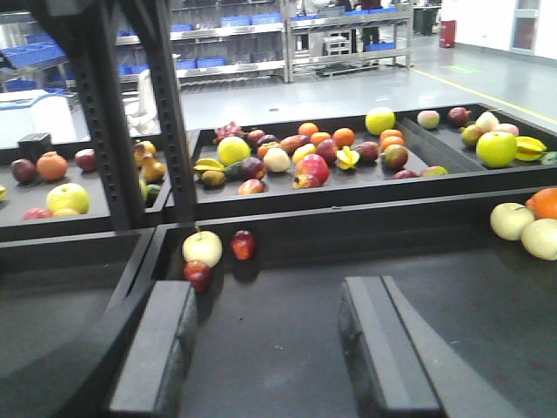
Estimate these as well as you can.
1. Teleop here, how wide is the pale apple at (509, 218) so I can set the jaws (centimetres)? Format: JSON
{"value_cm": 7.4}
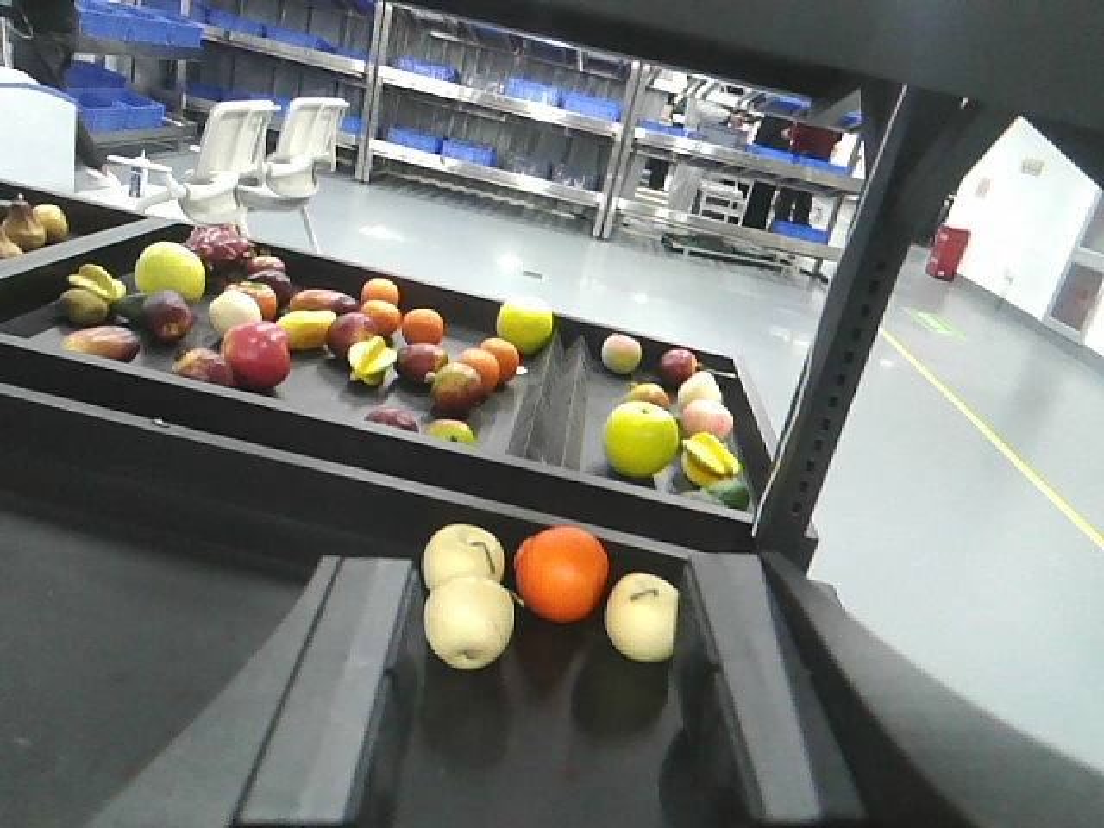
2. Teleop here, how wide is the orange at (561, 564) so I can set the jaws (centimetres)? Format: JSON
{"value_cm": 9.0}
